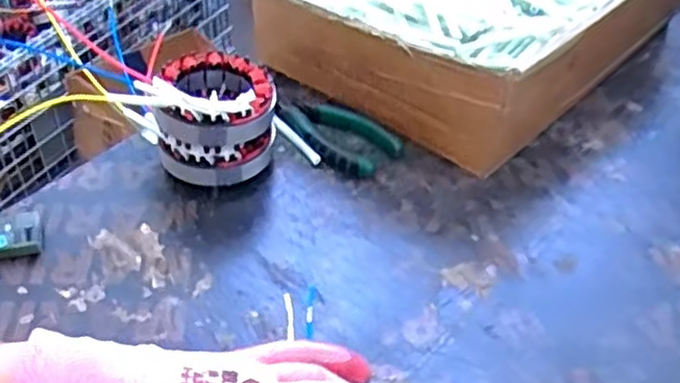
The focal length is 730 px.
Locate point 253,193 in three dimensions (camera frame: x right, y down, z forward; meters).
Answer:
(-0.064, 0.002, 0.533)

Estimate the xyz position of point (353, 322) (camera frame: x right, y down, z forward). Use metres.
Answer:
(0.006, 0.080, 0.455)

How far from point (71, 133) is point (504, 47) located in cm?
80.2

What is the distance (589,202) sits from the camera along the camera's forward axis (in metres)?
0.548

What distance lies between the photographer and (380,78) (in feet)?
1.850

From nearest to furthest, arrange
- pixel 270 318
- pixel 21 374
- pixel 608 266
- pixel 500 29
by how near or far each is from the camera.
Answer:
pixel 21 374
pixel 270 318
pixel 608 266
pixel 500 29

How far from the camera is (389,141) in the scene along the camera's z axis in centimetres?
57.3

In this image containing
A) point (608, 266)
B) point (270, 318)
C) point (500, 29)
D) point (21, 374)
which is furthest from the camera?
point (500, 29)

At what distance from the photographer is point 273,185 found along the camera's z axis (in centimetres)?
53.9

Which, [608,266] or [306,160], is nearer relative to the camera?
[608,266]

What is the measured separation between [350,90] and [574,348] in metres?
0.260

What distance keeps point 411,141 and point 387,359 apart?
204 mm

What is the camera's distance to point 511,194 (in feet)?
1.799

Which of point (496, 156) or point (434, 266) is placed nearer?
point (434, 266)

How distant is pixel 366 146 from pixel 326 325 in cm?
17.4

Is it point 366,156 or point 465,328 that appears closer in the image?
point 465,328

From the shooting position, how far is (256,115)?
500 millimetres

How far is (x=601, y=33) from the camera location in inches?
22.41

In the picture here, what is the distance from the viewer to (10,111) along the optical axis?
105.9 centimetres

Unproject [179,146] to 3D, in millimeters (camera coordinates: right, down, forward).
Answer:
(-112, -31, 502)

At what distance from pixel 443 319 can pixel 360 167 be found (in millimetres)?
136

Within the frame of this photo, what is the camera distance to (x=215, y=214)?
1.697 feet

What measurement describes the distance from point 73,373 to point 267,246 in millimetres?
210
